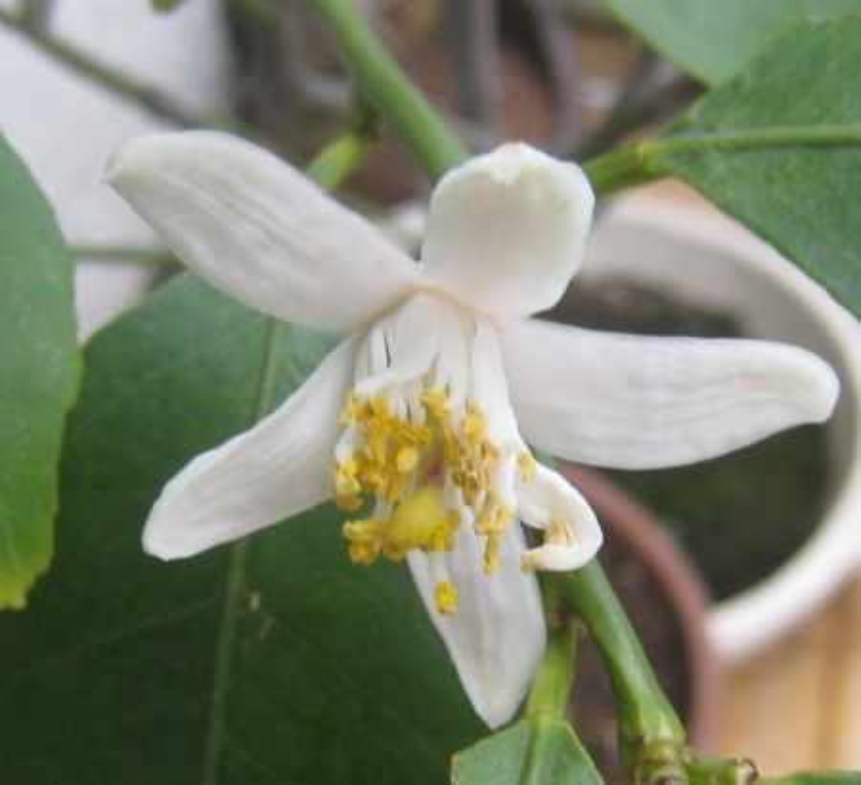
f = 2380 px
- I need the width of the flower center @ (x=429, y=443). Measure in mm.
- 11 millimetres
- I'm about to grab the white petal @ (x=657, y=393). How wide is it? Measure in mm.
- 8 millimetres
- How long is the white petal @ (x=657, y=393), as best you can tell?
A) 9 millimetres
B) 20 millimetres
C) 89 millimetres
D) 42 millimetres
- B)
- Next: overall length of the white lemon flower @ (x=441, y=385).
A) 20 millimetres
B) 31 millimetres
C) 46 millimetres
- C)
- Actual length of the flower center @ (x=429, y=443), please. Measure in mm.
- 19 millimetres
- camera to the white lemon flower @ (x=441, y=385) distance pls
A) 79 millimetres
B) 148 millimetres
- B)
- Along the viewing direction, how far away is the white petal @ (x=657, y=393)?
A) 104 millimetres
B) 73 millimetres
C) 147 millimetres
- C)
